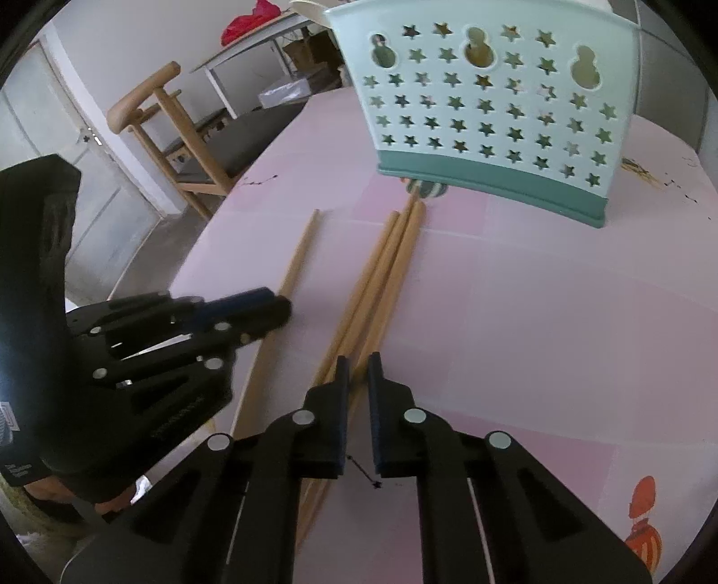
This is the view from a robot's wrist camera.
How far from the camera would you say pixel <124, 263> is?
141.5 cm
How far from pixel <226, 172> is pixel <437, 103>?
52.5 cm
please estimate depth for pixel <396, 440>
7.2 cm
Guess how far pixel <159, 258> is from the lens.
128.9 cm
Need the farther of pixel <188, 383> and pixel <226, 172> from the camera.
Pixel <226, 172>
